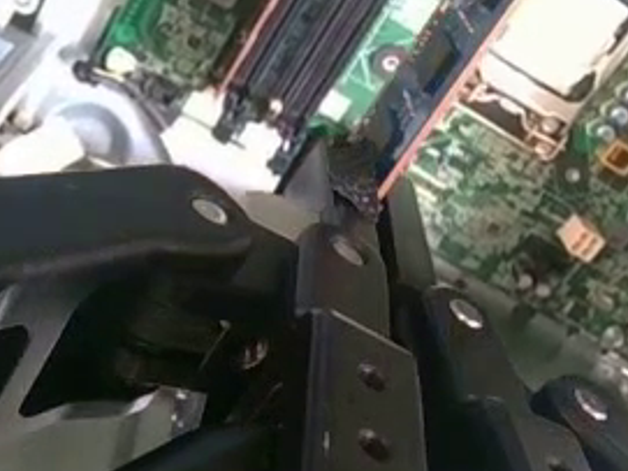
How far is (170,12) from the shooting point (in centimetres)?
28.2

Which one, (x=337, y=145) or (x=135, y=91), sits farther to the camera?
(x=135, y=91)

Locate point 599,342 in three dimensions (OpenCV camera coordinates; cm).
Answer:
(10.8, 4.0, 34.6)

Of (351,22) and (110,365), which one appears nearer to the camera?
(110,365)

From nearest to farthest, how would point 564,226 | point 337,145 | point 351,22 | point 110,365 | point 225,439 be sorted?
1. point 225,439
2. point 110,365
3. point 337,145
4. point 351,22
5. point 564,226

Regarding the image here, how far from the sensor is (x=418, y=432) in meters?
0.088

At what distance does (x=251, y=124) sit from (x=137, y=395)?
0.623 feet

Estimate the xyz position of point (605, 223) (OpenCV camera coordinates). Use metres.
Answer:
(0.102, -0.004, 0.320)

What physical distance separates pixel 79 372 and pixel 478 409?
45 millimetres

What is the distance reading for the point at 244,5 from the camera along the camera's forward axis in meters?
0.281

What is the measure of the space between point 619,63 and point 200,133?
137mm

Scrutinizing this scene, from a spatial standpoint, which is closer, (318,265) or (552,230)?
(318,265)

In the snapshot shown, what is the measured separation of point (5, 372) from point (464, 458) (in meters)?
0.049

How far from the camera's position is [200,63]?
290 millimetres

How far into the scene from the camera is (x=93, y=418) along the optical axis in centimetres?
10.1

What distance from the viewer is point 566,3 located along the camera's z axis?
27.8 centimetres

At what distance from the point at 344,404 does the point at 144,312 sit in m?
0.030

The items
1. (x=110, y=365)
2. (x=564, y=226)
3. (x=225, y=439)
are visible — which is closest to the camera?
(x=225, y=439)

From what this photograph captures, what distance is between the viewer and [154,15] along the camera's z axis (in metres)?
0.283

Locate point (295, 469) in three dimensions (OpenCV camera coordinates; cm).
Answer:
(-0.2, 2.0, 7.8)

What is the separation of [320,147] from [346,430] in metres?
0.080

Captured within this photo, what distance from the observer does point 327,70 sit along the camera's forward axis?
28.6 centimetres

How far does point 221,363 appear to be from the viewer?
0.113 m
